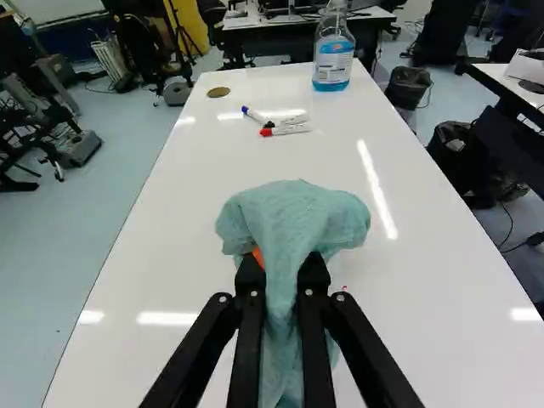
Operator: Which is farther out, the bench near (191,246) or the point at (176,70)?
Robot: point at (176,70)
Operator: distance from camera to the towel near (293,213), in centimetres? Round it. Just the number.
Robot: 15
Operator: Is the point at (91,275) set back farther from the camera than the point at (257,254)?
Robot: Yes.
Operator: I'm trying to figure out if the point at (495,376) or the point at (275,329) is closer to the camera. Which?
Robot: point at (275,329)
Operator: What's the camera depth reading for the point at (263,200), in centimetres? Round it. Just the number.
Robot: 16
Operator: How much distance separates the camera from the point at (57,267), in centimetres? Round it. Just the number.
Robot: 116
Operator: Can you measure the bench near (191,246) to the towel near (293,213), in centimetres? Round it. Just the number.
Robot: 23
